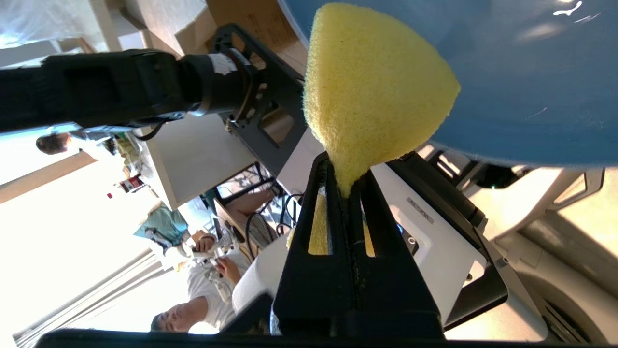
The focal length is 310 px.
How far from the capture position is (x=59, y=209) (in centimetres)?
301.1

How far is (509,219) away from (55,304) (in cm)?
426.5

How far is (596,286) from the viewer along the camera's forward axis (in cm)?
107.5

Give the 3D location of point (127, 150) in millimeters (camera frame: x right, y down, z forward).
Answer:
(-827, -118, 1400)

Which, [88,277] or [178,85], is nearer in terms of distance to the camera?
[178,85]

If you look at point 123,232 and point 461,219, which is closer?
point 461,219

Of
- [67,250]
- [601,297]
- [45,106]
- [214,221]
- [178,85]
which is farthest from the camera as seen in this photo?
[67,250]

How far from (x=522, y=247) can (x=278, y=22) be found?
1.386 meters

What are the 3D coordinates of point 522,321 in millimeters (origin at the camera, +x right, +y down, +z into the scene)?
(237, 162, 344)

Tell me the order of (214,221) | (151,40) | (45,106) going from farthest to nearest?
1. (151,40)
2. (214,221)
3. (45,106)

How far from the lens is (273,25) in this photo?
144.0 centimetres

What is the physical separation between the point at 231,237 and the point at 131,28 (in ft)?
6.758

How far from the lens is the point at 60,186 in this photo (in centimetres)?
295.5

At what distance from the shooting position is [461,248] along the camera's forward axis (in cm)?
35.8

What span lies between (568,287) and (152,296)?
390.6 centimetres

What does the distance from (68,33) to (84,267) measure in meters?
3.233

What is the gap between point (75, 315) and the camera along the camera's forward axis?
3.410m

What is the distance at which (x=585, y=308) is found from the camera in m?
1.015

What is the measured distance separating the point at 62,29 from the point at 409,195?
120.5 centimetres

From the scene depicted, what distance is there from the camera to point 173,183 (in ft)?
5.250

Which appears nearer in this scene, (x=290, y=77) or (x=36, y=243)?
(x=290, y=77)

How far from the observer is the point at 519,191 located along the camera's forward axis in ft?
2.964

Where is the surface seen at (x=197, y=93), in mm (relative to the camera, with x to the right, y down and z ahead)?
(-150, -110, 415)
